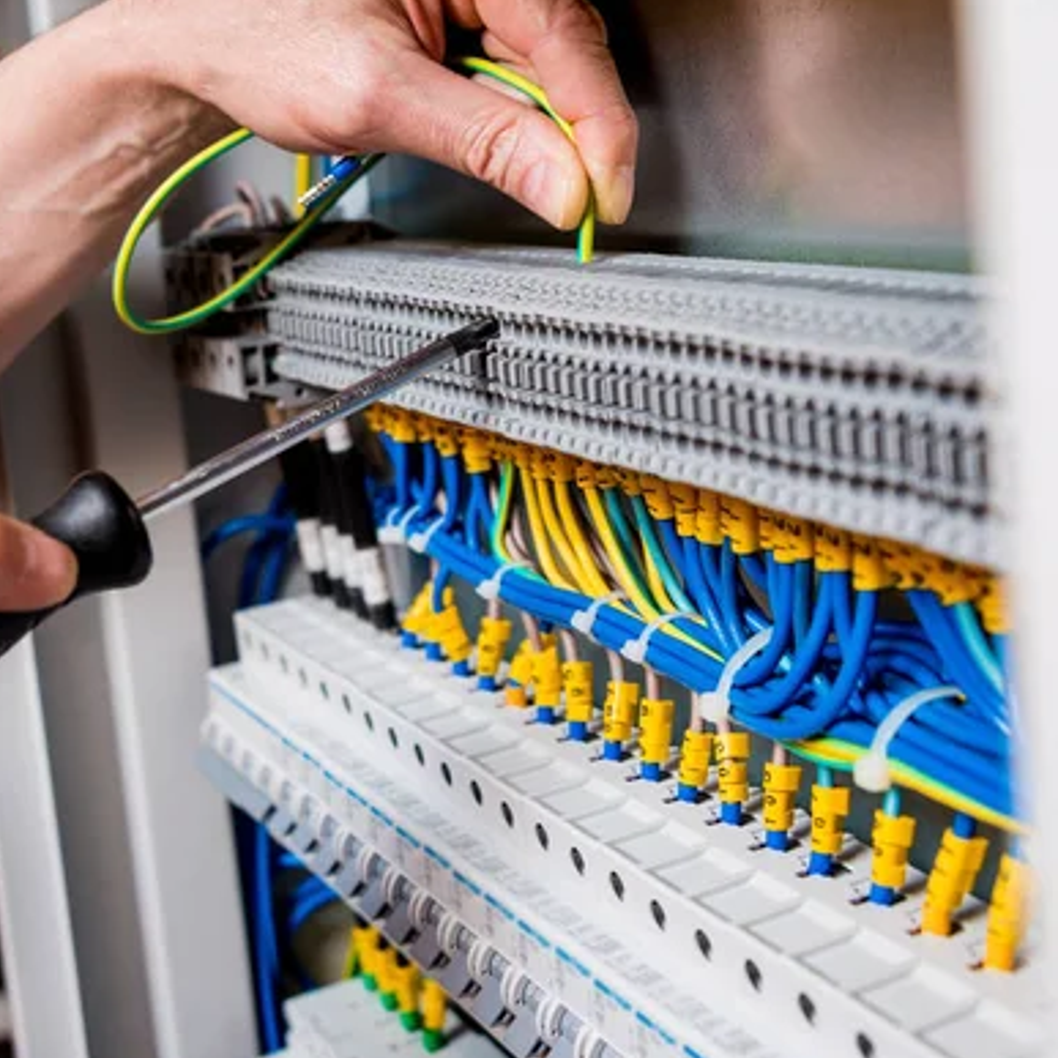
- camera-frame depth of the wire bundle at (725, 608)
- about 705 mm
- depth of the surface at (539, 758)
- about 771 mm
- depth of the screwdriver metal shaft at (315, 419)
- about 725 mm
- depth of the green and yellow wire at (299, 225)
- about 863 mm
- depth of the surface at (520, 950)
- about 720 mm
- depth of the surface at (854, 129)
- about 700 mm
